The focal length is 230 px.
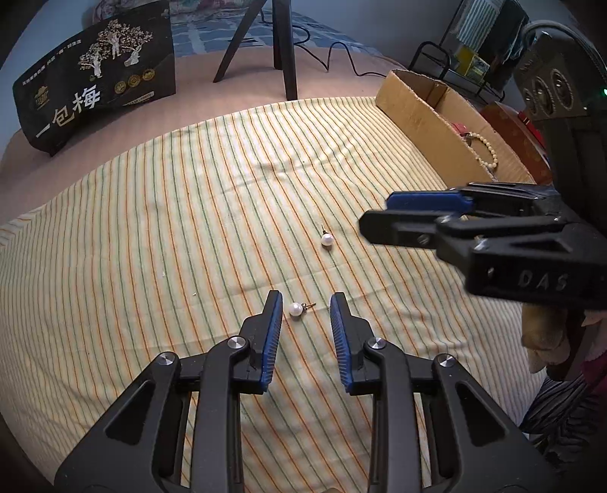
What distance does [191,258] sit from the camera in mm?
147

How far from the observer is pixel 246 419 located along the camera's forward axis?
10.7 cm

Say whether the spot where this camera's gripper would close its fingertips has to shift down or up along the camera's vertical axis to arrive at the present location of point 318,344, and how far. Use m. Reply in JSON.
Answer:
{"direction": "down", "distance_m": 0.032}

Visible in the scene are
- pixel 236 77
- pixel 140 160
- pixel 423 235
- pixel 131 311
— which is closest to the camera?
pixel 423 235

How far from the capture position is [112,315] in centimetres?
11.4

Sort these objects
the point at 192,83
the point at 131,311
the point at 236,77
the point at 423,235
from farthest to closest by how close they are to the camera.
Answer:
the point at 236,77 > the point at 192,83 > the point at 131,311 > the point at 423,235

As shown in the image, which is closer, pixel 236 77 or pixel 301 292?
pixel 301 292

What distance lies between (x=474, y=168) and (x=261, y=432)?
29.2cm

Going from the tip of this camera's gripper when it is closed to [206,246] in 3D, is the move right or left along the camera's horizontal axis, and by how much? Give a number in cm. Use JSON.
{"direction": "left", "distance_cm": 6.7}

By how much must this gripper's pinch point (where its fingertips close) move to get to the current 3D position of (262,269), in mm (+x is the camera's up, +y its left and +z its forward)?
(15, 27, 23)

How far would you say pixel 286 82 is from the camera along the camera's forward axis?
25.5 cm

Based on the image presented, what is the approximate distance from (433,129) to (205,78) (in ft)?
1.073

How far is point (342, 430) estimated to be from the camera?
4.44 inches

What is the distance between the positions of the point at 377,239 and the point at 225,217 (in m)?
0.108

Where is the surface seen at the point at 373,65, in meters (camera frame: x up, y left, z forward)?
(0.409, -0.162, 0.418)

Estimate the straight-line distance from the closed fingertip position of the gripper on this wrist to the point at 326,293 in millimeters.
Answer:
28

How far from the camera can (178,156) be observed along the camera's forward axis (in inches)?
7.26

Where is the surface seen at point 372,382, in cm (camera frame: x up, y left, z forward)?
(-4.5, -2.1, 6.1)

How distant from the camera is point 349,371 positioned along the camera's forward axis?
0.066 meters

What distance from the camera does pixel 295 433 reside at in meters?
0.108

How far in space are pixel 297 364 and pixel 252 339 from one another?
2.64 inches

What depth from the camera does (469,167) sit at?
19.4 centimetres

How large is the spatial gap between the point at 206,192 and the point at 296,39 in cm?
59.7

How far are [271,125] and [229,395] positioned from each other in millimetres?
239

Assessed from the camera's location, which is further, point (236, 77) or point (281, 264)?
point (236, 77)

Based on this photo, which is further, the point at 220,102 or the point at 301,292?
the point at 220,102

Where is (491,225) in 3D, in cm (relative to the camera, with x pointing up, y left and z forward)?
(0.6, -7.6, 7.2)
